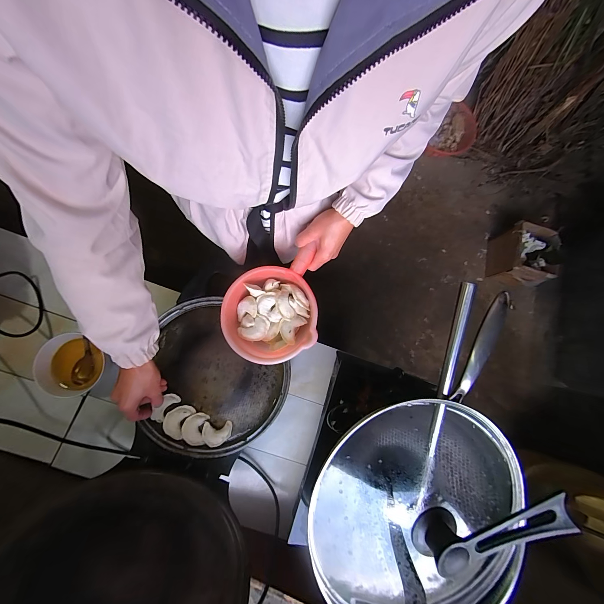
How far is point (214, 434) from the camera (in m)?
0.540
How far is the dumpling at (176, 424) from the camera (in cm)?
54.4
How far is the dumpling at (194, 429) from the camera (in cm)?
54.7
